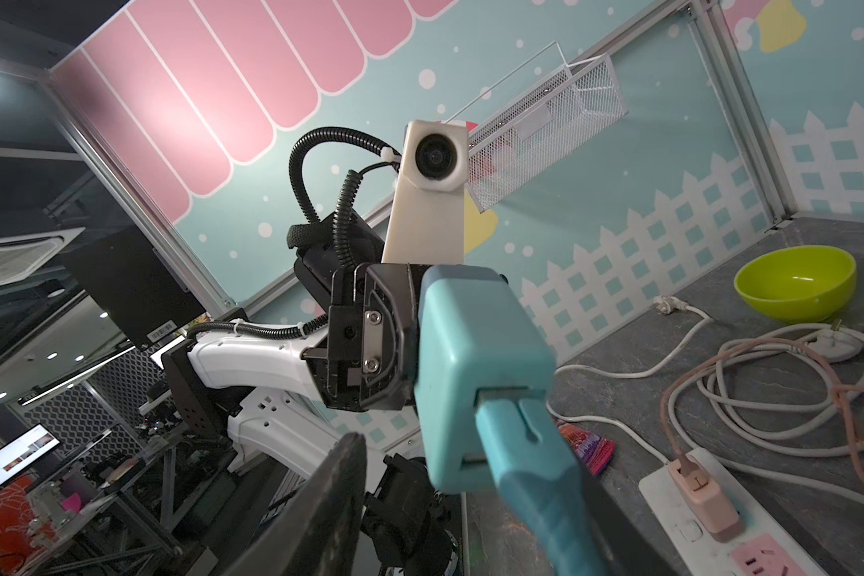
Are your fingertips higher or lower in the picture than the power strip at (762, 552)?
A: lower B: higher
B: higher
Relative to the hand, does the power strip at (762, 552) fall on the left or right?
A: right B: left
A: right
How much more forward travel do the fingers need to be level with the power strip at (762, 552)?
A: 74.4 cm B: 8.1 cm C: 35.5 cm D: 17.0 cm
B: 8.1 cm
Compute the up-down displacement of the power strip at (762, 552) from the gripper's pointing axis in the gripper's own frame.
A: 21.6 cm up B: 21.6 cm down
B: 21.6 cm down
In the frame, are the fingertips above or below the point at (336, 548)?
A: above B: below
A: above
